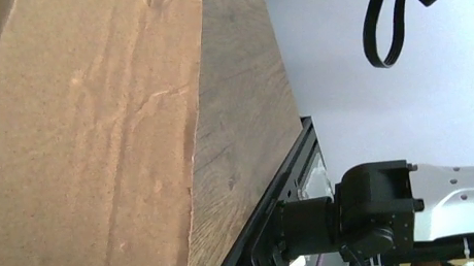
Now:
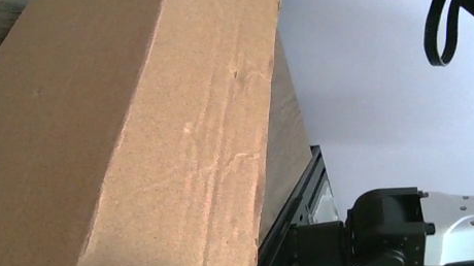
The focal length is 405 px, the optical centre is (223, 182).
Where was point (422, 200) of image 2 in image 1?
[411, 174]
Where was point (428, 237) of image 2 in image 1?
[416, 214]
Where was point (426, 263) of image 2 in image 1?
[416, 239]
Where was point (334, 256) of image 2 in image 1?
[321, 234]
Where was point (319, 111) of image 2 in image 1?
[310, 80]
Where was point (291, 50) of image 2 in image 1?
[278, 15]
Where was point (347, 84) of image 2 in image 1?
[338, 50]
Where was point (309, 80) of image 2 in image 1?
[298, 48]
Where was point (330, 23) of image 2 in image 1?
out of view
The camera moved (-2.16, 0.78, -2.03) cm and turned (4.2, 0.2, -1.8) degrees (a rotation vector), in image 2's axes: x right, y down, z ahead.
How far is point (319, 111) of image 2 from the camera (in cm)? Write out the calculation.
Same point in image 1: (310, 80)
Lens distortion: small
Corrected for the turn = (310, 80) rotated by (-4.2, -0.2, 1.8) degrees = (310, 114)
Disparity in x = 310 - 319 = -9 px, too small to triangulate
Depth by eye ~ 72.6 cm
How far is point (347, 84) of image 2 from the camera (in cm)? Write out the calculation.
Same point in image 1: (338, 50)
Lens distortion: small
Corrected for the turn = (338, 50) rotated by (-4.2, -0.2, 1.8) degrees = (338, 86)
Disparity in x = 338 - 347 = -9 px, too small to triangulate
Depth by eye ~ 69.3 cm
